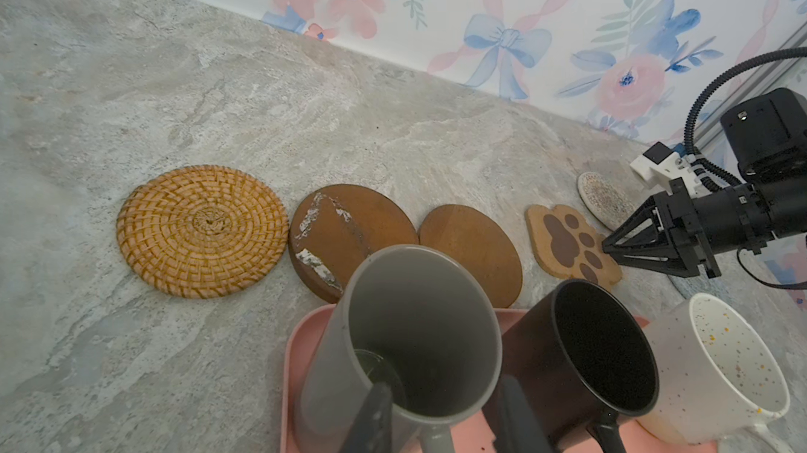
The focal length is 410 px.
Operator: to reach the paw-print coaster at (565, 240) do the jaws go right? Answer yes or no.
Robot: yes
Operator: How much reach is still needed along the approach axis to get level with the woven tan rattan round coaster at (202, 223)? No need to be exact. Reply in plain English.
Robot: Measured along the approach axis, the fingertips are short of the woven tan rattan round coaster at (202, 223) by 18 cm.
Operator: Which way, and how far, should the hand shift sideways to be centered on the woven tan rattan round coaster at (202, 223)? No need to be exact. Reply in plain English.
Robot: Measured sideways from the fingers, the position of the woven tan rattan round coaster at (202, 223) is 16 cm left.
Operator: How far forward, along the gripper's axis, is the paw-print coaster at (565, 240) from the tips of the jaws? No need to be exact. Reply in plain English.
Robot: To be level with the paw-print coaster at (565, 240), the gripper must still advance 32 cm.
